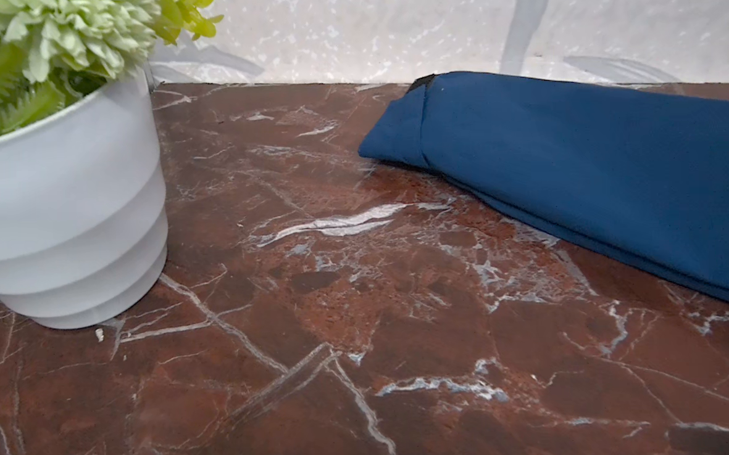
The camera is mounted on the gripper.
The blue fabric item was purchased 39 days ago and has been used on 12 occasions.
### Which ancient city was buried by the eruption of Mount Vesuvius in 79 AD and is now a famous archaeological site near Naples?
The ancient city of Pompeii was buried by that eruption.

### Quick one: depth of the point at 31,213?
It's about 5.4 in away.

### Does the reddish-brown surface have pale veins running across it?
Yes, it does.

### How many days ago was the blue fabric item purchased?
The blue fabric item was purchased 39 days ago.

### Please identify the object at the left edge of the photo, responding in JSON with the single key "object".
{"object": "white flower pot"}

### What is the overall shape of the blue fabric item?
The blue fabric item is long and flattened, narrowing towards its left end.

